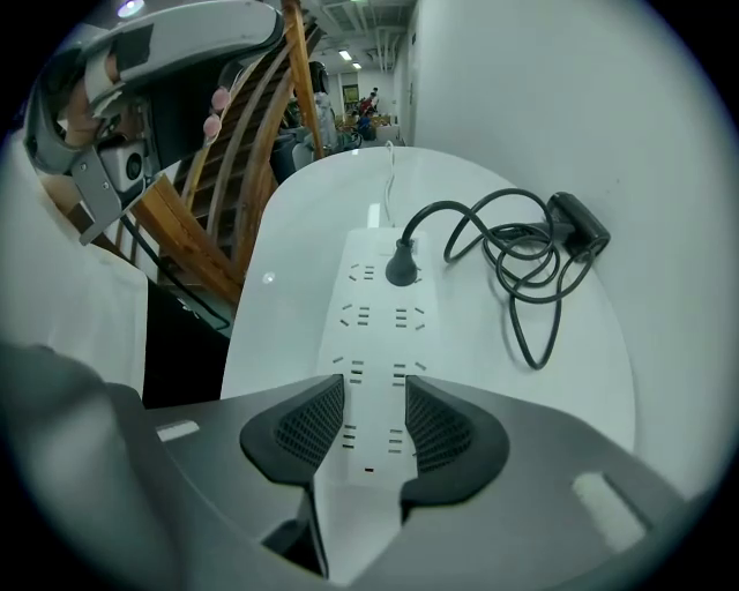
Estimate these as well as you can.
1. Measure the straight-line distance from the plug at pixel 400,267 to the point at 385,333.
0.057 metres
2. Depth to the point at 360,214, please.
0.246 metres
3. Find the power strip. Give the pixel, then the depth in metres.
380,304, 0.138 metres
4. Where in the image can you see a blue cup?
No blue cup in view, so I can't say.
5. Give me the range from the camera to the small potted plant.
I don't see any small potted plant in this image.
